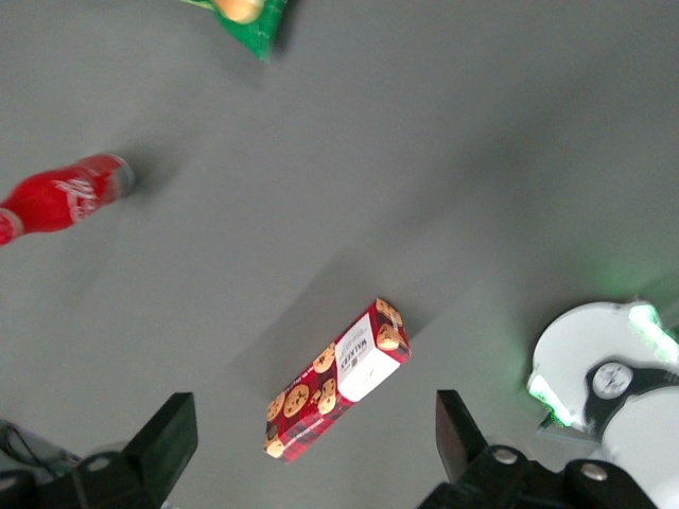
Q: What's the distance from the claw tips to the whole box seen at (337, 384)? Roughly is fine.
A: Roughly 34 centimeters
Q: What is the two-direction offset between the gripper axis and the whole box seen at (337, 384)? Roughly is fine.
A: Right: 1 centimeter, down: 15 centimeters
